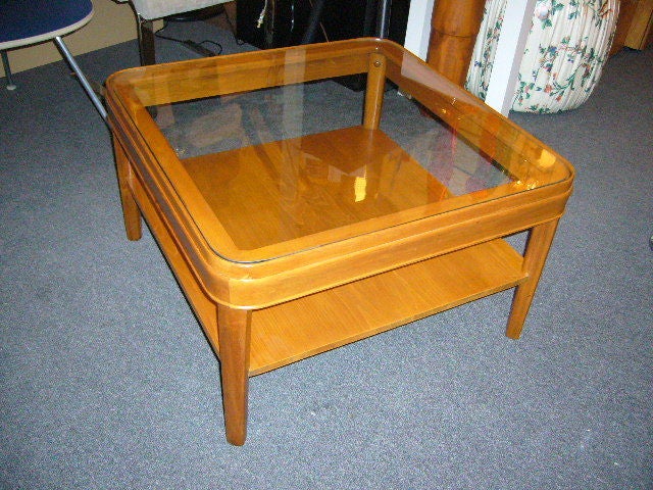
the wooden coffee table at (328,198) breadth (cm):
89
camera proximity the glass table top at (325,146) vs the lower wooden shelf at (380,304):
lower wooden shelf
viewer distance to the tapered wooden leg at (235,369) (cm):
170
